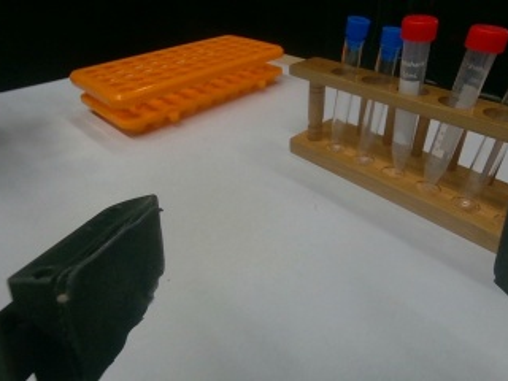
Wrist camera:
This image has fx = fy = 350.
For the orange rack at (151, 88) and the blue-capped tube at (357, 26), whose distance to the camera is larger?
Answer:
The orange rack.
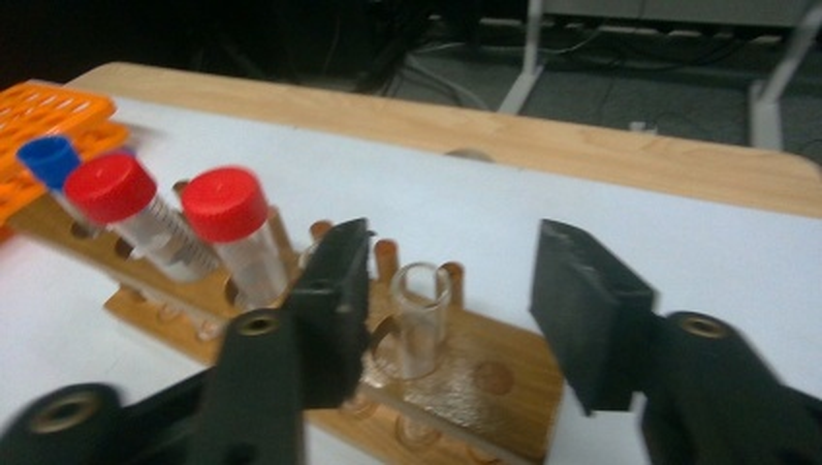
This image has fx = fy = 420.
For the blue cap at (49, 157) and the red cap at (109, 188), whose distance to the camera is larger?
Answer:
The blue cap.
